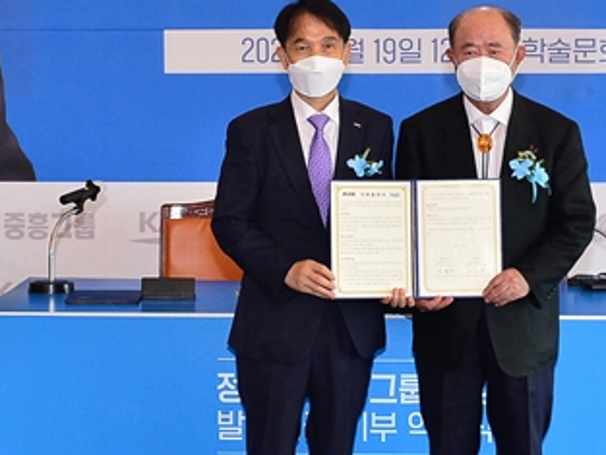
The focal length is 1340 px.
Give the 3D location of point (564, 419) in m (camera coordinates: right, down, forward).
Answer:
(0.70, 0.51, 3.64)

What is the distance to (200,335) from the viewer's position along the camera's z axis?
366 cm

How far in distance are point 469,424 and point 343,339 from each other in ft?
1.20

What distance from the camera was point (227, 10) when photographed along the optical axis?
5532mm

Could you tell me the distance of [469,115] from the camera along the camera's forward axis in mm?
3246

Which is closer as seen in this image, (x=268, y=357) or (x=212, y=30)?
(x=268, y=357)

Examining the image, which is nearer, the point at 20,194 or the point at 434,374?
the point at 434,374

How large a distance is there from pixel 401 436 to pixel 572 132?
1.00m

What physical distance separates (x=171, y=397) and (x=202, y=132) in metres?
2.11

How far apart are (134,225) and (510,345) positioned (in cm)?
276

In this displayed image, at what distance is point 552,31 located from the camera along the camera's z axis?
5.50 m

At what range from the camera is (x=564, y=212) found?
10.5 ft

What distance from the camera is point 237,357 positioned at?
130 inches

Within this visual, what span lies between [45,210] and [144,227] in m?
0.42

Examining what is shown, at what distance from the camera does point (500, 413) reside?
3.27 meters

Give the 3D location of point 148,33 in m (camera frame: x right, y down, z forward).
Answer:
(-0.64, -0.81, 5.54)

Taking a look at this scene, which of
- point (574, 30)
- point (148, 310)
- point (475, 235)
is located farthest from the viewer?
point (574, 30)

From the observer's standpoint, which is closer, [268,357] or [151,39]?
[268,357]

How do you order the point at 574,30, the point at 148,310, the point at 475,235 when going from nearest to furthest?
the point at 475,235
the point at 148,310
the point at 574,30

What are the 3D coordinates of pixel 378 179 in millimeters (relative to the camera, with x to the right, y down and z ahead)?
(179, -116, 3198)

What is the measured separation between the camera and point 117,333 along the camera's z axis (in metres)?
3.65

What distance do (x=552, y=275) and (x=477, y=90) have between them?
47 cm

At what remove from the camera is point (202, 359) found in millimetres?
3667
